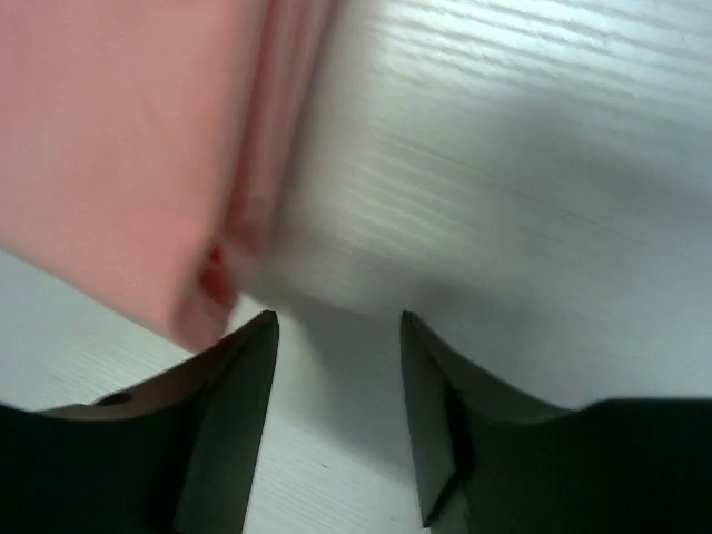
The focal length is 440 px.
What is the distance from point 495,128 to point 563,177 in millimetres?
23

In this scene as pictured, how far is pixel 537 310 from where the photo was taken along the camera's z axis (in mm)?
135

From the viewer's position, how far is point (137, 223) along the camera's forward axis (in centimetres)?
11.5

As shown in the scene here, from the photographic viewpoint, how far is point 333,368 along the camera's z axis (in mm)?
170

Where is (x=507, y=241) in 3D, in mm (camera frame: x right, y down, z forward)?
(46, -10, 131)

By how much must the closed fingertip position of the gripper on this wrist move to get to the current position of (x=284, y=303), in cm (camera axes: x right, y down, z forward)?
(-2.1, -0.5, 1.8)

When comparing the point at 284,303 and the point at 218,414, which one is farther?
the point at 284,303

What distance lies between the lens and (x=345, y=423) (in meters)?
0.18

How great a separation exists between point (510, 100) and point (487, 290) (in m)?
0.06

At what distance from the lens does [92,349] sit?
0.22m

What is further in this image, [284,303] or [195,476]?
[284,303]

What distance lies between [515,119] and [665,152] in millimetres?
38

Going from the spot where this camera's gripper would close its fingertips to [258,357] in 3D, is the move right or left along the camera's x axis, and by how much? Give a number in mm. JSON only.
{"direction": "left", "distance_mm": 21}

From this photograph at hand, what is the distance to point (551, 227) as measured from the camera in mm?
125

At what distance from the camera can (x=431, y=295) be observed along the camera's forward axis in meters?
0.14

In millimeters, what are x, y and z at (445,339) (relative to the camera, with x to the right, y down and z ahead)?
(30, 23, 149)

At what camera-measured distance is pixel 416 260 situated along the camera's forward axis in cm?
14.3

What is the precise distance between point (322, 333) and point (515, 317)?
7.0 cm

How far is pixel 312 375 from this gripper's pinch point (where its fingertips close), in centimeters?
3.7

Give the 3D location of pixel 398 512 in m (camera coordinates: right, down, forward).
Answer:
(0.018, 0.102, 0.184)

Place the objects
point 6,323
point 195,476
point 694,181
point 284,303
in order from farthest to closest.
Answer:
point 6,323 > point 284,303 > point 694,181 > point 195,476

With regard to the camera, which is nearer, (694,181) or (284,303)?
(694,181)

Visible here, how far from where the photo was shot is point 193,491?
2.84 inches

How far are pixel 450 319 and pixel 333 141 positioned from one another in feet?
0.23

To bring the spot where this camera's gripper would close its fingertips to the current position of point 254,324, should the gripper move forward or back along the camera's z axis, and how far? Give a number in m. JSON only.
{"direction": "back", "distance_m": 0.021}

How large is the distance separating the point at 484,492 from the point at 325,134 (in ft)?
0.37

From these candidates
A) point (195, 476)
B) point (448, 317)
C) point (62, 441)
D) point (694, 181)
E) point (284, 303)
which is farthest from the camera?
point (284, 303)
